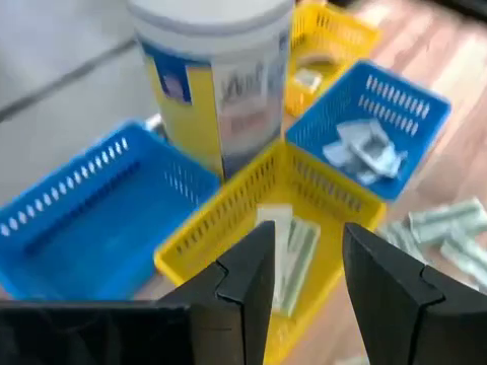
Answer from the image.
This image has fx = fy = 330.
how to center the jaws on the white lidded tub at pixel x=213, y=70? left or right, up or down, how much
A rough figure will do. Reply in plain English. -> I'd say 0.05 m left and 0.05 m up.
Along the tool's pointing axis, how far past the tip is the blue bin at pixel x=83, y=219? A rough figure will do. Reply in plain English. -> Approx. 0.17 m.
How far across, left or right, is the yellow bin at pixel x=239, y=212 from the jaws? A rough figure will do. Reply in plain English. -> 0.05 m left to line up with the yellow bin at pixel x=239, y=212.
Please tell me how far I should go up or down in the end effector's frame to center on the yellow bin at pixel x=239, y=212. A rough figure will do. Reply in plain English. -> The TCP, moving up or down in gripper coordinates to center on the yellow bin at pixel x=239, y=212, needs to go 0.07 m down.
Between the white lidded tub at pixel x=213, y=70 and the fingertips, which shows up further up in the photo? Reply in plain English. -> The white lidded tub at pixel x=213, y=70 is further up in the photo.
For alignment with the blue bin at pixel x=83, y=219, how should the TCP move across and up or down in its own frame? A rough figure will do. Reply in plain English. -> To line the gripper up with the blue bin at pixel x=83, y=219 in its own frame, it should move 0.19 m left and 0.08 m down.
